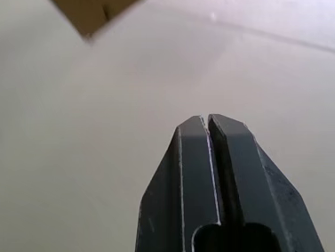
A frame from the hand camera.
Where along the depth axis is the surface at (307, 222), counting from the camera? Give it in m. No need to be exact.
Approx. 0.06 metres
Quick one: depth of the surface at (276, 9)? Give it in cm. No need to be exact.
Approx. 33 centimetres
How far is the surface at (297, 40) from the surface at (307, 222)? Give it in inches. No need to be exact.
Approx. 10 inches
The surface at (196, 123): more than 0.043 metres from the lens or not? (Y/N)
Y
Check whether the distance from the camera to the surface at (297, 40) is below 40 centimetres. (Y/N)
Y
